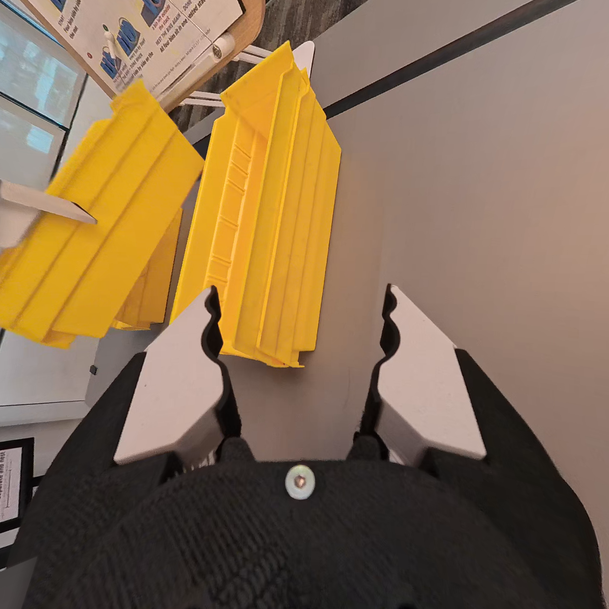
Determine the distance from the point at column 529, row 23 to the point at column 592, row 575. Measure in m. 0.424
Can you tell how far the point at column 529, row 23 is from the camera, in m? 0.235
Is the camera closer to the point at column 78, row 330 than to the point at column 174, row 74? Yes
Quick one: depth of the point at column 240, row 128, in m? 0.311
